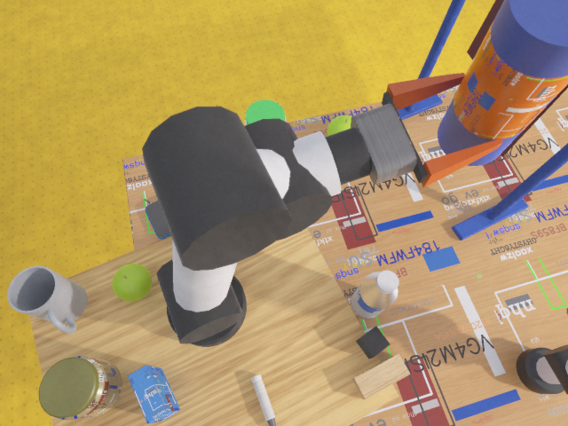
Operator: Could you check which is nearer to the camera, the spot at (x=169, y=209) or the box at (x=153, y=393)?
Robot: spot at (x=169, y=209)
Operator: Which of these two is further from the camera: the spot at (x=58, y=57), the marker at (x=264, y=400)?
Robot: spot at (x=58, y=57)
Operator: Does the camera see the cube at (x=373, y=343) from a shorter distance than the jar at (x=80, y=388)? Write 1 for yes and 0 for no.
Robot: 0
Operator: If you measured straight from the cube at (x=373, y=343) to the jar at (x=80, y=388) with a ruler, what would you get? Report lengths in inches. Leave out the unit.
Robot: 17.0
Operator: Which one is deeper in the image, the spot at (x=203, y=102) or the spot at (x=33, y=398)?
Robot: spot at (x=203, y=102)
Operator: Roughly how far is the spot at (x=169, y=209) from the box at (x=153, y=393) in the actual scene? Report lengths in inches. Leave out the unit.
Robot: 14.0
